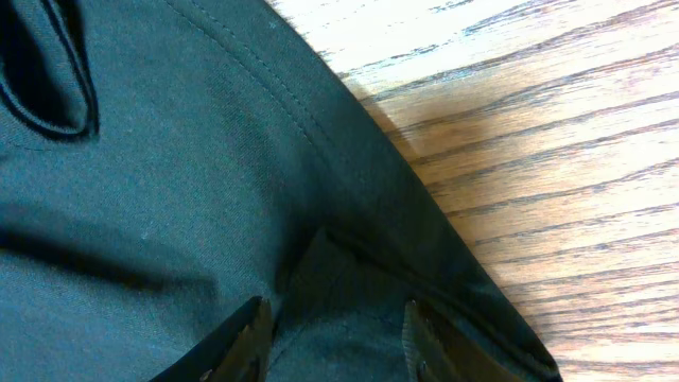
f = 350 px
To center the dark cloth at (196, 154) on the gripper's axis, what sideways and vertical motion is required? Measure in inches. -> 1.8 inches to the left; 1.4 inches up.
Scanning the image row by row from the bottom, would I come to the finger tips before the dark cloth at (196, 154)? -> Yes.
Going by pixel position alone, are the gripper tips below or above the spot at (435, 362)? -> Above.
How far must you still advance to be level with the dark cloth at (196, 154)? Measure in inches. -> 1.3 inches.
